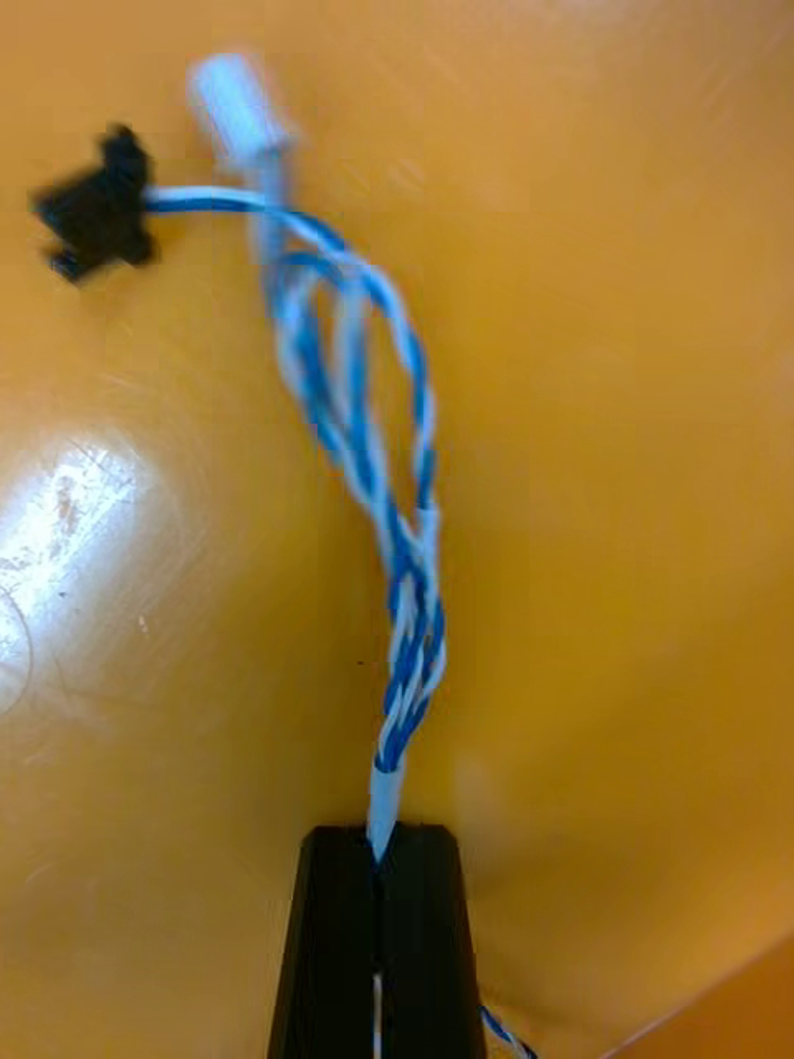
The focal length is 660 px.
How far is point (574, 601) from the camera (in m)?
0.084
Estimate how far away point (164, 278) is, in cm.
7.1
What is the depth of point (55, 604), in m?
0.085
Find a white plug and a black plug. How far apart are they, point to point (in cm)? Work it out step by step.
White plug: at (230, 91), depth: about 6.4 cm
Black plug: at (95, 210), depth: about 6.5 cm
Difference in the image plane: about 1.8 cm
Depth difference = 6.5 - 6.4 = 0.1 cm
Straight-line distance = sqrt(difference in the image plane^2 + depth difference^2) = sqrt(1.8^2 + 0.1^2) = 1.8 cm
